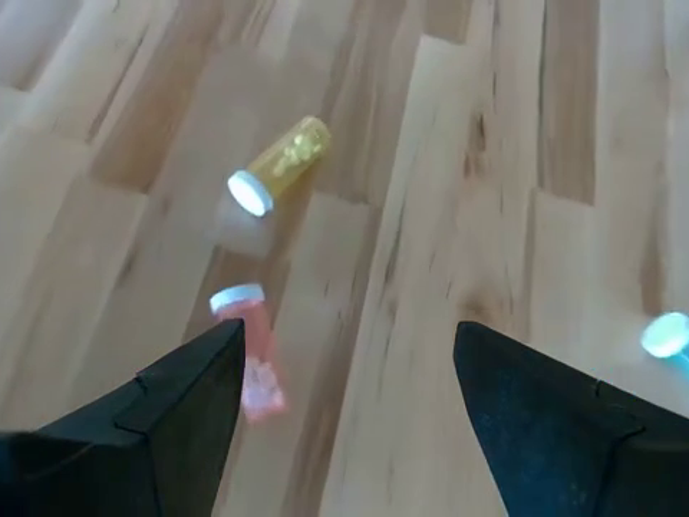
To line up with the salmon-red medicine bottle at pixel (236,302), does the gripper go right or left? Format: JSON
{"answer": "left"}
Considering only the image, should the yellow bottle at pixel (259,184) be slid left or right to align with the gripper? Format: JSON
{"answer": "right"}
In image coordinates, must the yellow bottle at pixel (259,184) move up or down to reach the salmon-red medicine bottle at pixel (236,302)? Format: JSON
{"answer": "down"}
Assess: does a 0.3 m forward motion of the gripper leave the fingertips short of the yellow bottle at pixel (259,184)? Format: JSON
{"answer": false}
